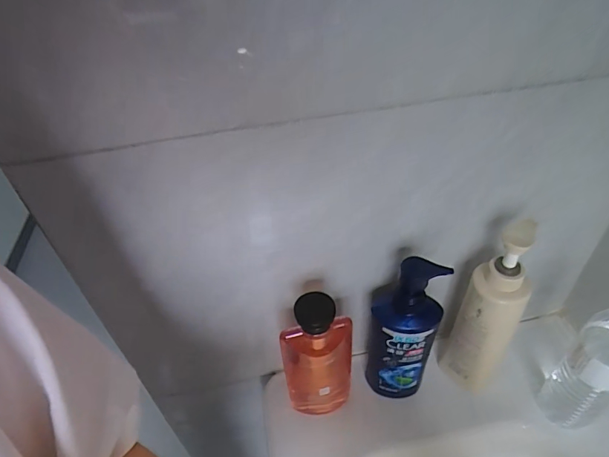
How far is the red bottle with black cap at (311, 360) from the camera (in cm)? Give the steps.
Endpoints: (315, 291), (315, 414)
Physical size ≈ 15.1 cm
Size in pixels = 414 − 291 = 123 px
Focal length ≈ 420 px
Depth = focal length × physical size / size in pixels = 420 × 15.1 / 123 = 51.6 cm
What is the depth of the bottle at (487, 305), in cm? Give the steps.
Endpoints: (531, 219), (459, 383)
Physical size ≈ 22.2 cm
Size in pixels = √((531 − 459)² + (383 − 219)²) = 179 px
Depth = focal length × physical size / size in pixels = 420 × 22.2 / 179 = 52.1 cm
